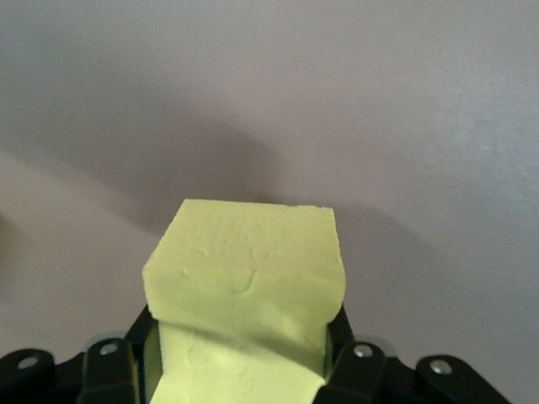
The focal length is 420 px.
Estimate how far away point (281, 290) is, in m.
0.127
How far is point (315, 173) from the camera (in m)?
0.234
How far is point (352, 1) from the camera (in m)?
0.207
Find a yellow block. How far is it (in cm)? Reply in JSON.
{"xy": [244, 278], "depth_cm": 12.6}
